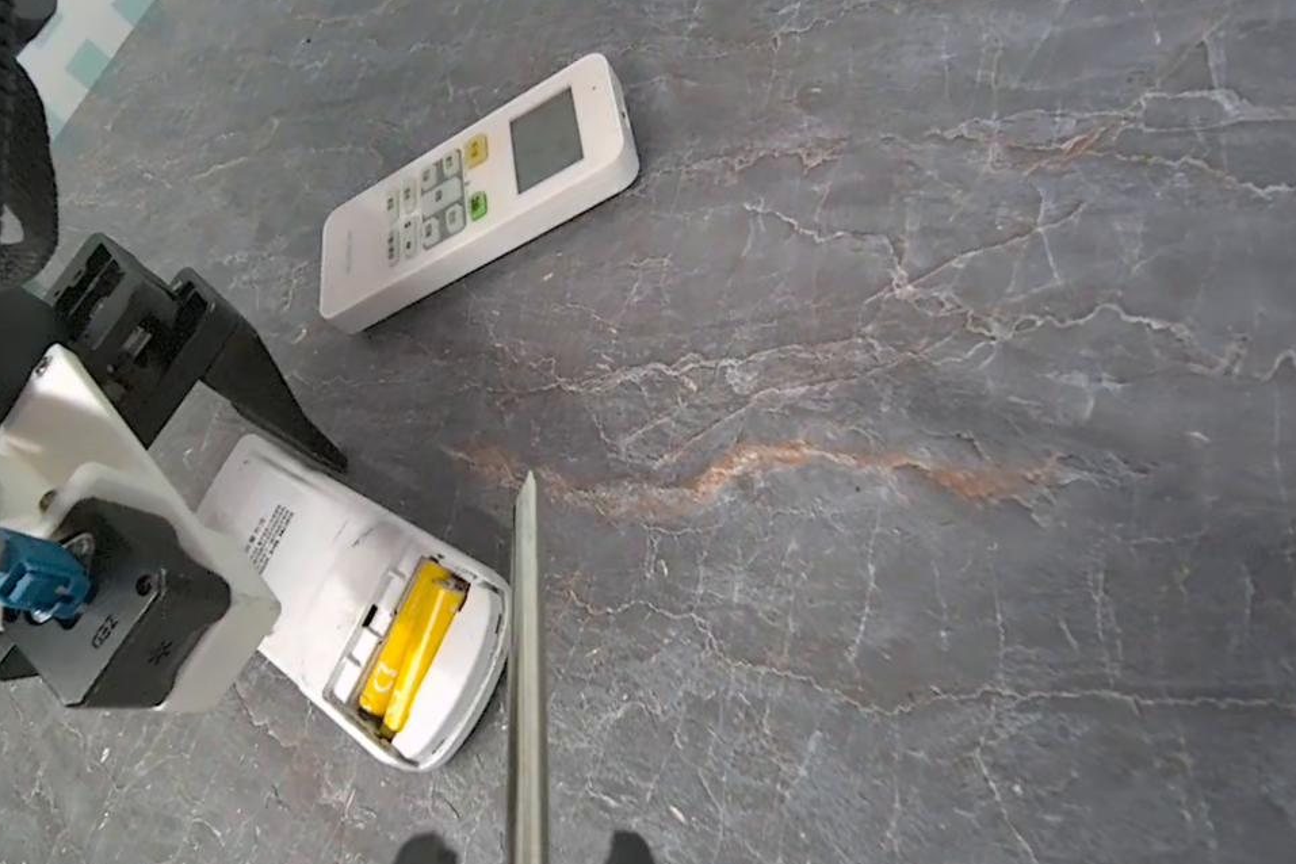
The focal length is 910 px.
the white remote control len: 13.2 cm
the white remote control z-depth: 31.8 cm
